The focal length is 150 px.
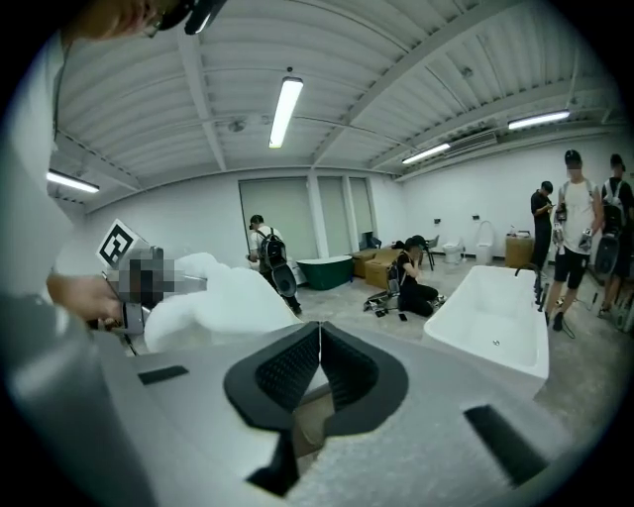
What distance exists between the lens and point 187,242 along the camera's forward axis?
2.49 meters

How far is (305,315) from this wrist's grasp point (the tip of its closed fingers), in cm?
232.0

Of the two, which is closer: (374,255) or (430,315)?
(430,315)

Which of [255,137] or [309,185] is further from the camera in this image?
[309,185]

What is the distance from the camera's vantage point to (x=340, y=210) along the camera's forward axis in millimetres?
3968

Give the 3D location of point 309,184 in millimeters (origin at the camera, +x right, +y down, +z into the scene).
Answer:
(-207, -1564, 3491)

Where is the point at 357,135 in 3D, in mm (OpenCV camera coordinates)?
(745, -2164, 2408)

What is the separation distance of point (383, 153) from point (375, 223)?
192.4cm

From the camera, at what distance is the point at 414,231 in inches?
176.11

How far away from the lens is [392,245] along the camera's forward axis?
304.7cm

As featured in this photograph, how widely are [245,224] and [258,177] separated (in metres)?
1.09

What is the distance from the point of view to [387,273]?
193.3 centimetres

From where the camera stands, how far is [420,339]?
1.24 m

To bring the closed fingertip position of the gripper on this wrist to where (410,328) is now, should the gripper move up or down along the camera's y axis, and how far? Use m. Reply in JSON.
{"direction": "down", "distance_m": 0.869}

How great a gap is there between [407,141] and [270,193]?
130.29 inches

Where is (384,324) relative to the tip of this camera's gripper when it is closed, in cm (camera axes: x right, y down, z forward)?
(83.4, 88.6, 154.3)

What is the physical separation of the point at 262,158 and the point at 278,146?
1.06 metres

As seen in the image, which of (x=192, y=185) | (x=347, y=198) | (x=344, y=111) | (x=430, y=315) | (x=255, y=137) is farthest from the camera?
(x=347, y=198)

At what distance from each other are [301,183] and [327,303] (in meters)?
2.83

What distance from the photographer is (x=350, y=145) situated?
278.6 centimetres

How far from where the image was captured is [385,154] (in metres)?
3.21

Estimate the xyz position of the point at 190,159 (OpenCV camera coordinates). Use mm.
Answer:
(-2371, -1654, 2039)

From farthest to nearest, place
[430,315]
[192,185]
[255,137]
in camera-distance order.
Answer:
[192,185], [255,137], [430,315]

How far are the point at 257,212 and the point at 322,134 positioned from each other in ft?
6.86

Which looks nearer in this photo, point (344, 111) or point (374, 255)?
point (344, 111)

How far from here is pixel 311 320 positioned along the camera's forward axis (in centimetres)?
203.5

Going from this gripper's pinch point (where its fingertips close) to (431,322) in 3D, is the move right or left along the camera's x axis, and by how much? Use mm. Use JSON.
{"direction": "right", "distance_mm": 726}
